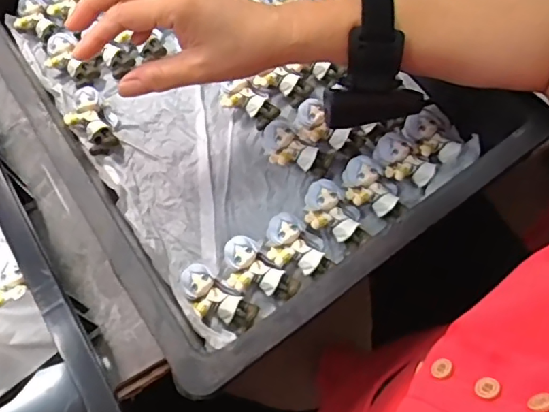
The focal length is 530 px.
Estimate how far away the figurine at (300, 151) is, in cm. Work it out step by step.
Edges: (262, 131), (325, 173)
True size ≈ 6.4 cm
Apparent size = √((325 - 262)² + (173 - 131)²) = 76 px
Distance = focal length · true size / apparent size = 530 · 6.4 / 76 = 44.6 cm
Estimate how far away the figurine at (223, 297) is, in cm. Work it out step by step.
Edges: (181, 273), (251, 326)
True size ≈ 6.6 cm
Apparent size = √((251 - 181)² + (326 - 273)²) = 88 px
Distance = focal length · true size / apparent size = 530 · 6.6 / 88 = 39.8 cm
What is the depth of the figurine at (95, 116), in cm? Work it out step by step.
Edges: (75, 92), (120, 144)
True size ≈ 6.3 cm
Apparent size = √((120 - 75)² + (144 - 92)²) = 69 px
Distance = focal length · true size / apparent size = 530 · 6.3 / 69 = 48.4 cm
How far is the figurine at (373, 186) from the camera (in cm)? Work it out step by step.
Edges: (347, 164), (391, 212)
True size ≈ 5.4 cm
Apparent size = √((391 - 347)² + (212 - 164)²) = 65 px
Distance = focal length · true size / apparent size = 530 · 5.4 / 65 = 44.0 cm
